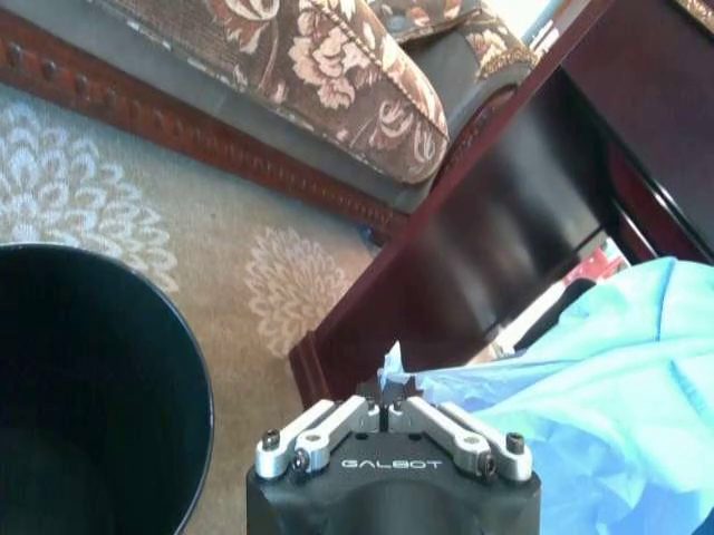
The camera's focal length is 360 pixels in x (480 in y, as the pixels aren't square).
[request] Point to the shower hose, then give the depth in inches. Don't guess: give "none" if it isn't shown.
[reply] none
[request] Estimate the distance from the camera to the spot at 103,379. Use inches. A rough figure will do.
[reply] Maybe 16 inches.
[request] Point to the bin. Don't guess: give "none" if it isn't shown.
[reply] 206,414
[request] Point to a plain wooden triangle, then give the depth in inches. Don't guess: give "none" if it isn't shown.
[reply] none
